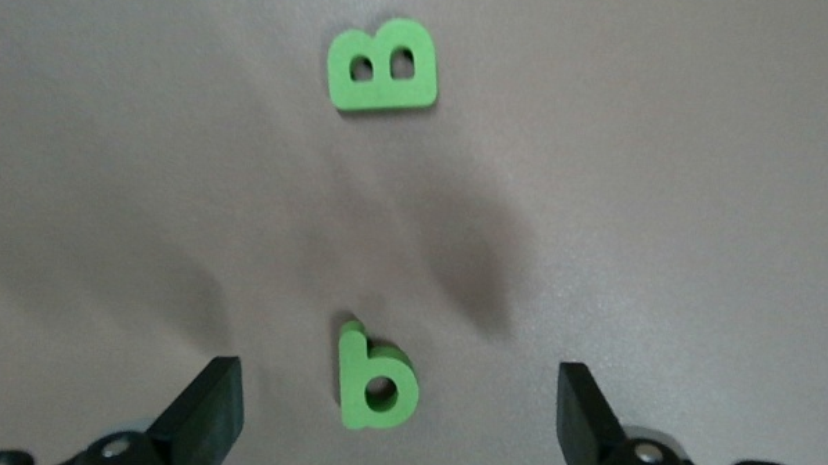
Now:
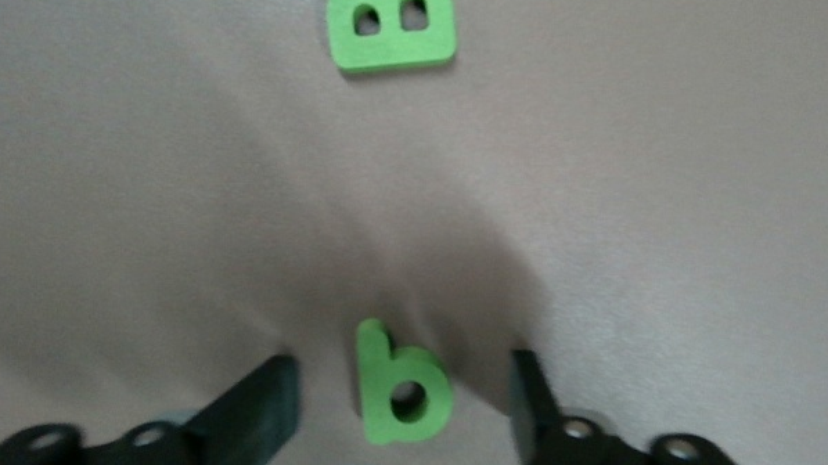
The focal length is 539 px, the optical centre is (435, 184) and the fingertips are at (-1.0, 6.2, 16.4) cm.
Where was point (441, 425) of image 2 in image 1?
[408, 415]
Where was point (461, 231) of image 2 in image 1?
[435, 250]
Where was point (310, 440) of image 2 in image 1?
[294, 422]
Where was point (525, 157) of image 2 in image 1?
[494, 189]
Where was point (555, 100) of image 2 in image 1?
[523, 142]
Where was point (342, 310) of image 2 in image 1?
[327, 311]
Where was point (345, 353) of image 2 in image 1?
[328, 347]
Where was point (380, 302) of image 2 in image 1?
[359, 304]
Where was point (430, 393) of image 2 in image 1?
[399, 387]
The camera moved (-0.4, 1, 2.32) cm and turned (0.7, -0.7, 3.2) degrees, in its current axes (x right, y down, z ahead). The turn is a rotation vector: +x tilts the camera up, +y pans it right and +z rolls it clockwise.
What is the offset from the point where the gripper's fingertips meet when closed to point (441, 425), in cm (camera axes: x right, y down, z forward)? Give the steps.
In image 1: (408, 415)
Lens distortion: small
Without the rotation = (408, 415) rotated by (-0.7, 0.7, -3.2) degrees = (428, 424)
Parallax in x = 428 - 441 = -13 px
Pixels from centre = 428 - 435 = -7 px
Depth = (focal length * move right - pixels from centre * move ahead) / parallax = (539 * (-0.4) - (-7) * 2.32) / (-13) = (-215.6 - (-16.24)) / (-13) = -199.36 / (-13) = 15.3 cm
Right of the camera = (x - centre x) * depth / focal length = (441 - 435) * 15.3 / 539 = 0.2 cm
Down from the camera = (y - centre y) * depth / focal length = (425 - 184) * 15.3 / 539 = 6.8 cm
From the fingertips = (right, down, depth) - fingertips = (0.2, 6.8, 15.3) - (-1.0, 6.2, 16.4) = (1.2, 0.6, -1.1) cm
Between the fingers? yes
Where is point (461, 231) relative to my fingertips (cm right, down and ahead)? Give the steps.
In image 1: (435, 250)
Lens distortion: small
Without the rotation = (435, 250) rotated by (-0.7, 0.7, -3.2) degrees = (445, 256)
Parallax in y = 256 - 231 = 25 px
Pixels from centre = 256 - 184 = 72 px
Depth = (focal length * move down - pixels from centre * move ahead) / parallax = (539 * 1 - 72 * 2.32) / 25 = (539 - 167.04) / 25 = 371.96 / 25 = 14.9 cm
Right of the camera = (x - centre x) * depth / focal length = (461 - 435) * 14.9 / 539 = 0.7 cm
Down from the camera = (y - centre y) * depth / focal length = (231 - 184) * 14.9 / 539 = 1.3 cm
From the fingertips = (right, down, depth) - fingertips = (0.7, 1.3, 14.9) - (-1.0, 6.2, 16.4) = (1.7, -4.9, -1.5) cm
Between the fingers? no
